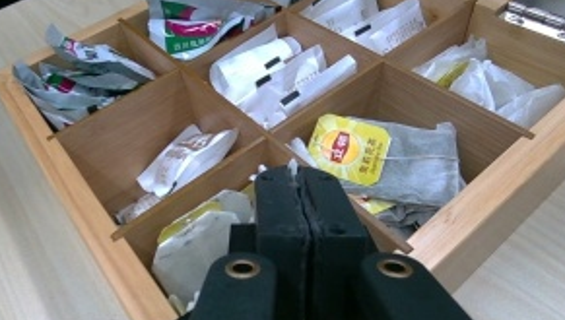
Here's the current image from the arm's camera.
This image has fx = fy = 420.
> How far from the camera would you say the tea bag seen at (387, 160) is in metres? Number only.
0.180
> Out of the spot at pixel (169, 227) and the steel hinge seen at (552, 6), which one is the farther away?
steel hinge seen at (552, 6)
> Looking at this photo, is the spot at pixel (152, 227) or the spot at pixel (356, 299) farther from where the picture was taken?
spot at pixel (152, 227)
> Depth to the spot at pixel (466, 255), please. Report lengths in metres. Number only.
0.159
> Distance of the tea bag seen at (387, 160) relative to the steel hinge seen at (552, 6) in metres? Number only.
0.118
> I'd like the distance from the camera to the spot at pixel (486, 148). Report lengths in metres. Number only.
0.177
